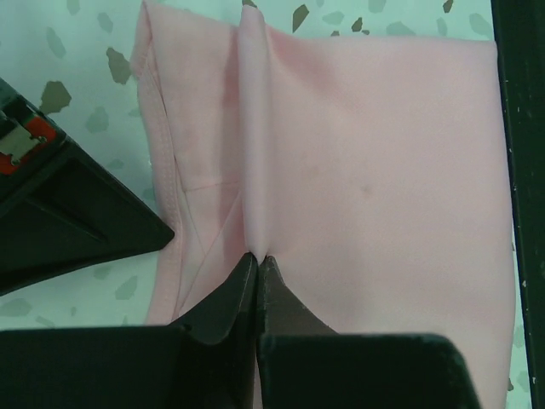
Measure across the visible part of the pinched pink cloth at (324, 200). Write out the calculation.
Actual span ≈ 21.7 cm
Edge pixels: (155, 176), (510, 228)
Apparent span = √((510 - 155)² + (228 - 176)²) = 359 px
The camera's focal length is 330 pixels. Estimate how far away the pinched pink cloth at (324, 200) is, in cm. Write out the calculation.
Distance from the camera = focal length · actual span / apparent span = 330 · 21.7 / 359 = 19.9 cm
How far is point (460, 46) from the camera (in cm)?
20.0
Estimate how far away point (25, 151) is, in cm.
9.9
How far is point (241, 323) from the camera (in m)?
0.078
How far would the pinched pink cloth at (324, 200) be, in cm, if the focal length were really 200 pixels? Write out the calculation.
Distance from the camera = focal length · actual span / apparent span = 200 · 21.7 / 359 = 12.1 cm
